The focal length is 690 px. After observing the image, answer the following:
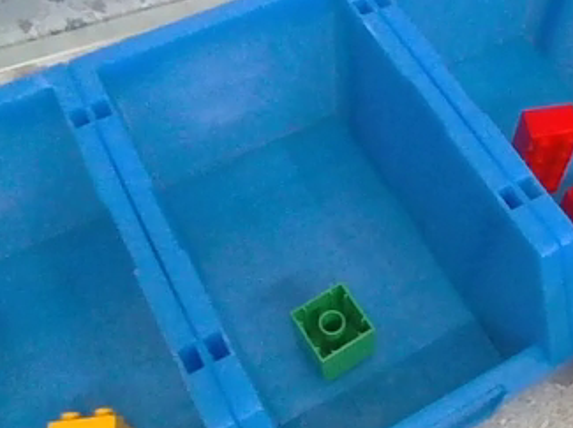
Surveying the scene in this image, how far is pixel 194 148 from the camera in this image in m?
0.433

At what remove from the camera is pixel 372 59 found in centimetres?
37.2

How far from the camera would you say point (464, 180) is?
1.071 feet

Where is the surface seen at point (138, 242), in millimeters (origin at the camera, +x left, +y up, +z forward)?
(61, -12, 306)

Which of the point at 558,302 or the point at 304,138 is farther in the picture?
the point at 304,138

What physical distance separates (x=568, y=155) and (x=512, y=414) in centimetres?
15.3

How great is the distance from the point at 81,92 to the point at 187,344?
0.465ft

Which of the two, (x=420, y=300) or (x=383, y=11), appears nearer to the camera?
(x=383, y=11)

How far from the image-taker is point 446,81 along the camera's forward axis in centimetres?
33.6

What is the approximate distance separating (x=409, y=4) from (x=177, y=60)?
144 mm

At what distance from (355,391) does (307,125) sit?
0.180 meters

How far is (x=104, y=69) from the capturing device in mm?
362

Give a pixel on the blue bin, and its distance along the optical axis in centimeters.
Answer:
[533, 199], 29.9 centimeters

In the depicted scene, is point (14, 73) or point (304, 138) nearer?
point (304, 138)

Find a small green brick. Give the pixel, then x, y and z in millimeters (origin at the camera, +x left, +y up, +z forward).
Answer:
(334, 328), at (-25, -60, 363)

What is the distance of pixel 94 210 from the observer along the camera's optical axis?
0.437m

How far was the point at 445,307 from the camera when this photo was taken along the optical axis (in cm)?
39.2

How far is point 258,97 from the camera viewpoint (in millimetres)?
424

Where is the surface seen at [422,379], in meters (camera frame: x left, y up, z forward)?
(-0.075, -0.091, 0.372)
